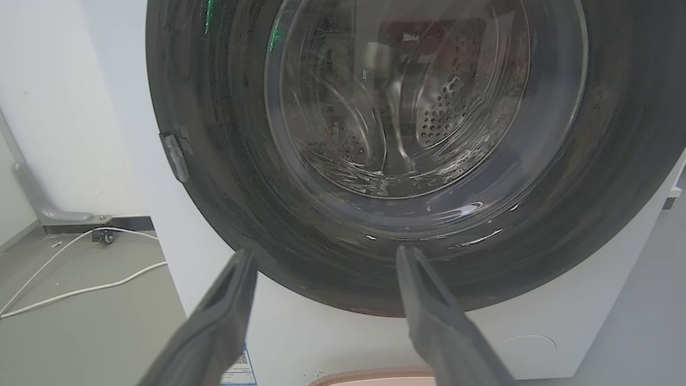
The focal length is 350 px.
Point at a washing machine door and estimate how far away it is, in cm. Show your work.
Position in the image: (637, 166)
Endpoints: (164, 152), (681, 152)
Size in the image = 681 - 164 = 517 px
Real size ≈ 48.2 cm
Distance = focal length × real size / size in the image = 350 × 48.2 / 517 = 32.6 cm
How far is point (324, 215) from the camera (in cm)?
40.1
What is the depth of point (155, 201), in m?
0.390
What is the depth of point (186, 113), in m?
0.305
